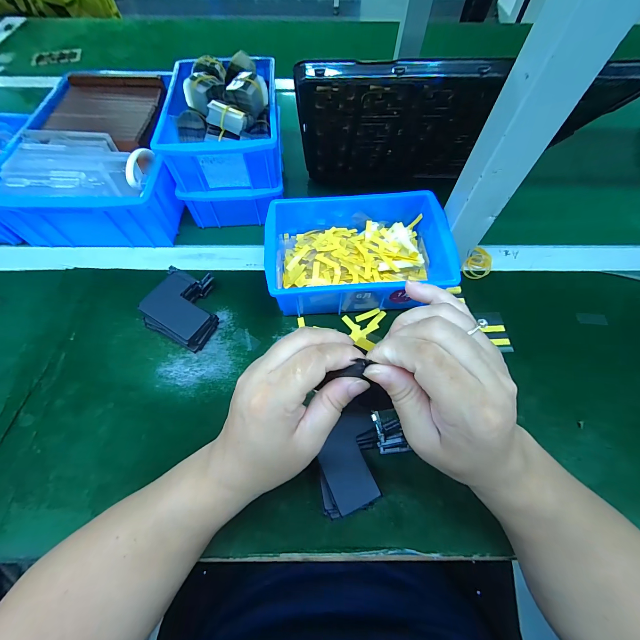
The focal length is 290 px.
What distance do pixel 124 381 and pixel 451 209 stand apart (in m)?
0.401

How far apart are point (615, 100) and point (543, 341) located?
0.235m

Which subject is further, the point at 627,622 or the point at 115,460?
the point at 115,460

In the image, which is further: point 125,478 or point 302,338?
point 125,478

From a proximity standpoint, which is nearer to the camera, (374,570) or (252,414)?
(252,414)

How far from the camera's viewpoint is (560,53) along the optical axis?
7.24 inches

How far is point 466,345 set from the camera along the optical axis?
0.150 metres

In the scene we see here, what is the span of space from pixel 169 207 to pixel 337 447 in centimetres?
36.4

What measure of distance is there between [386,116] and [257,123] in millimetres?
160

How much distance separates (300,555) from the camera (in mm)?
244

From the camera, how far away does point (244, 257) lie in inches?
15.64

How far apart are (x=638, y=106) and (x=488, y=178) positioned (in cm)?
165.0

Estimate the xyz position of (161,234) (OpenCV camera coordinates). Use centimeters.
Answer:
(-20.7, -11.1, 38.3)

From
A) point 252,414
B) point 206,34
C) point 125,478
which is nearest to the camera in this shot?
point 252,414

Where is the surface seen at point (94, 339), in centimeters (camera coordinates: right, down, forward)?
(-25.8, 2.2, 33.6)

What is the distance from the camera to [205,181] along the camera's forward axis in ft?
1.152

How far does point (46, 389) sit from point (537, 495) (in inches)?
17.15

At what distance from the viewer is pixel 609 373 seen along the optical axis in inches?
12.73

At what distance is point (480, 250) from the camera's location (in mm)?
392

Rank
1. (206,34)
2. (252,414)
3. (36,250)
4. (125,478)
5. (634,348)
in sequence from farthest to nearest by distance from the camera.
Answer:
(206,34)
(36,250)
(634,348)
(125,478)
(252,414)

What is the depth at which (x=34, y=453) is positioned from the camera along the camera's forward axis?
27.7 cm

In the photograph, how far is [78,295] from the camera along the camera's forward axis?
36.1 centimetres

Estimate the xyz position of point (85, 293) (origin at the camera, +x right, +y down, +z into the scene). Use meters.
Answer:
(-0.290, -0.033, 0.363)
